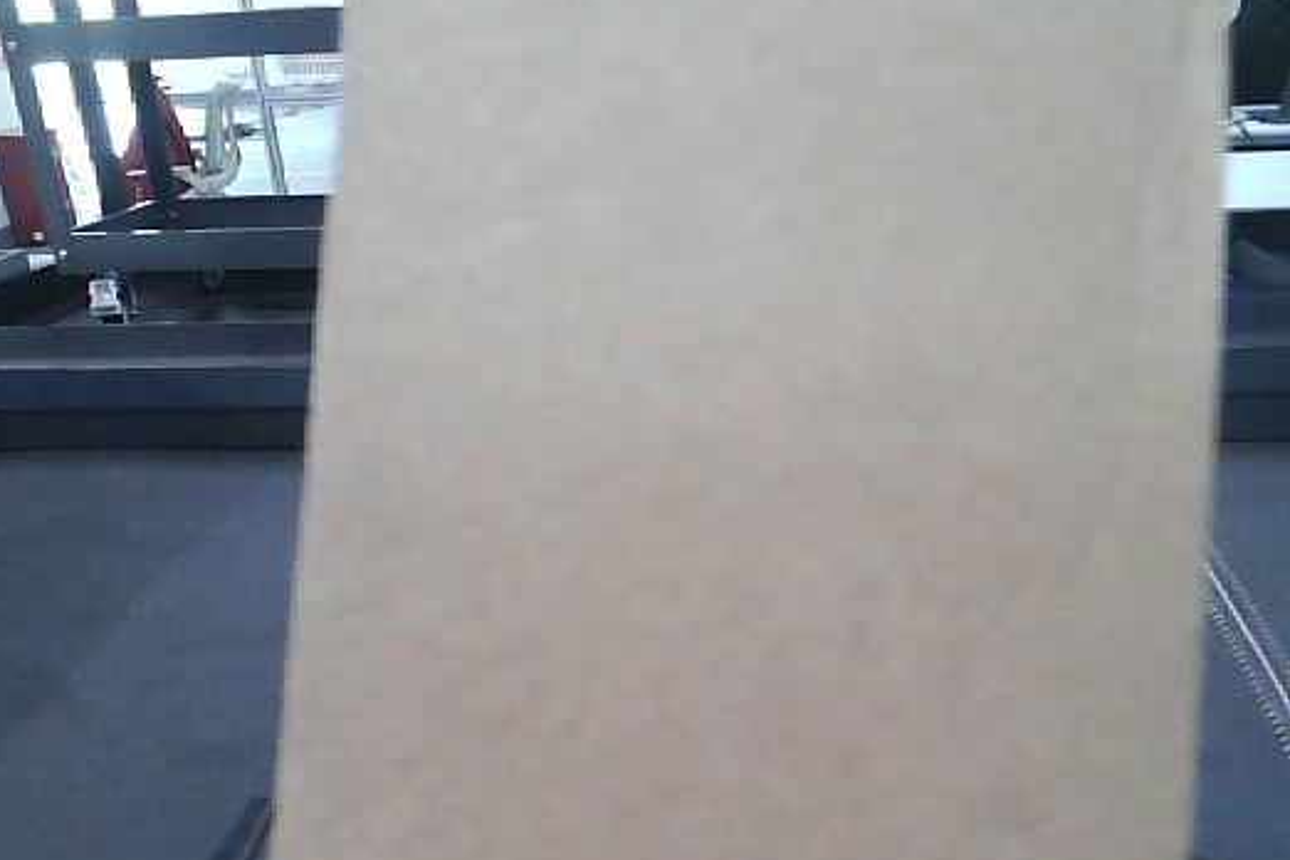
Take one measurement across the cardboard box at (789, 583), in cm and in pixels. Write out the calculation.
True span ≈ 5.7 cm
Endpoints: (299, 555), (1200, 607)
Apparent span = √((1200 − 299)² + (607 − 555)²) = 902 px
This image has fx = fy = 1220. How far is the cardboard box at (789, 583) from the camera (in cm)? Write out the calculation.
Distance from the camera = focal length × true span ÷ apparent span = 1220 × 5.7 ÷ 902 = 7.7 cm
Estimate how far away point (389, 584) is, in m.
0.079
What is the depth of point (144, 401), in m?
1.049
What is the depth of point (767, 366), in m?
0.076
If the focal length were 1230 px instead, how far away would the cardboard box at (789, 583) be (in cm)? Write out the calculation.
Distance from the camera = focal length × true span ÷ apparent span = 1230 × 5.7 ÷ 902 = 7.8 cm
